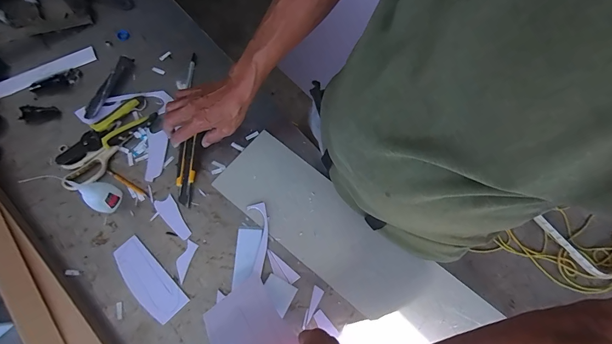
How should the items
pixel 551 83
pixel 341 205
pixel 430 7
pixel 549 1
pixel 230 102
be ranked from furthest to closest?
pixel 341 205 → pixel 230 102 → pixel 430 7 → pixel 551 83 → pixel 549 1

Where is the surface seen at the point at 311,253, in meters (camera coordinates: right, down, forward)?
(0.009, 0.135, 0.525)

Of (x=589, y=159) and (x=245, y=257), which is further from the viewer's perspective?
(x=245, y=257)

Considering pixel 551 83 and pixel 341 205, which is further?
pixel 341 205

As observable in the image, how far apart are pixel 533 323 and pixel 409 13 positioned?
31.6cm

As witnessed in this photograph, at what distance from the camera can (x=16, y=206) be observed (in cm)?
52.6

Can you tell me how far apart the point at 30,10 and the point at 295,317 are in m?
0.783

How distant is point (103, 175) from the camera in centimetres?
54.7

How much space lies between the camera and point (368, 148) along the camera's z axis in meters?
0.337

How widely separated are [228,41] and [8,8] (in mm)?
1209

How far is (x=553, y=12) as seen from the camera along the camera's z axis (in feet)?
0.561

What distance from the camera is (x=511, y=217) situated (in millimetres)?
329

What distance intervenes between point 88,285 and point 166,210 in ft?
0.524

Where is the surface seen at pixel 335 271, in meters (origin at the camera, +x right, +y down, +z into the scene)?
(0.049, 0.163, 0.522)

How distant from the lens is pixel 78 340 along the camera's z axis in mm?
465

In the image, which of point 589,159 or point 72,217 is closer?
point 589,159

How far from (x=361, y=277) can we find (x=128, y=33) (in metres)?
0.658

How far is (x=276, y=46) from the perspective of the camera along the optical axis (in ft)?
1.487

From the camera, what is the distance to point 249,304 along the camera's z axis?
1.555 feet

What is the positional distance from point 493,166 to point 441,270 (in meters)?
0.317

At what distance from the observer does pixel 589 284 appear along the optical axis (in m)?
1.251

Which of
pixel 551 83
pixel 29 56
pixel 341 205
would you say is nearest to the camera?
pixel 551 83

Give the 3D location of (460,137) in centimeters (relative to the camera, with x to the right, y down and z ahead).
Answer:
(13.3, -3.0, 27.4)
